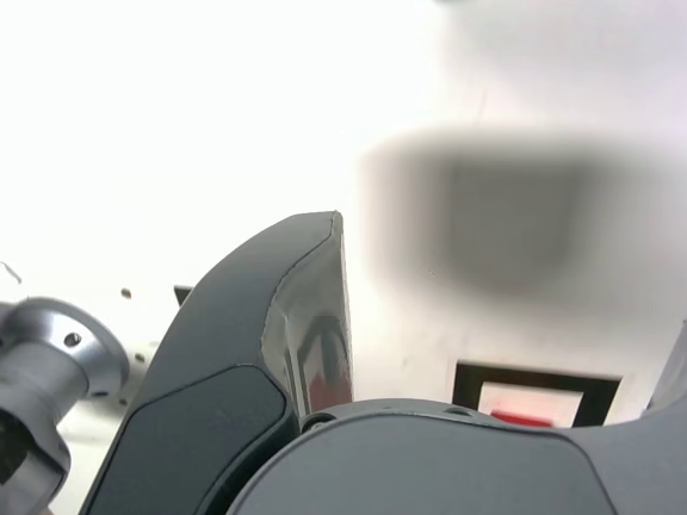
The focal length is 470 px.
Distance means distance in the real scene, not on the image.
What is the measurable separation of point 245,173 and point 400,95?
0.094 metres

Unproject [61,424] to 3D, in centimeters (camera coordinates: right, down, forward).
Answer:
(-28.0, 16.6, 45.2)

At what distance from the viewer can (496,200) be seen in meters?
0.236

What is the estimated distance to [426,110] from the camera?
0.219 m

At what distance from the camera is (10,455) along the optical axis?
29.7 cm

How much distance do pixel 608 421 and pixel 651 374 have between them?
46 millimetres

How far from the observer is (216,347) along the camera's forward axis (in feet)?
0.258

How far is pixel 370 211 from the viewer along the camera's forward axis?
25.4 centimetres

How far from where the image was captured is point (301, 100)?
22.8cm

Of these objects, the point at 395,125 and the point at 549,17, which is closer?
the point at 549,17

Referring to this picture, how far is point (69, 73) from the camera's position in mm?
245

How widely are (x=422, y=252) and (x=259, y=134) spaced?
0.357 feet

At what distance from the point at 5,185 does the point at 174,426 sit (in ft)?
1.015

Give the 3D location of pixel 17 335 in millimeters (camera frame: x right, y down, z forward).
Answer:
(-243, 58, 340)

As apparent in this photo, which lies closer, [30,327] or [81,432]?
[30,327]

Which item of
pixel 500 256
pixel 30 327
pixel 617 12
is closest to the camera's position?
pixel 617 12

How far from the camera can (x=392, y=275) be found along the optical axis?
0.274 metres

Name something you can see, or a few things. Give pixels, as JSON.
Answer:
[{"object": "red cube", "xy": [518, 419]}]
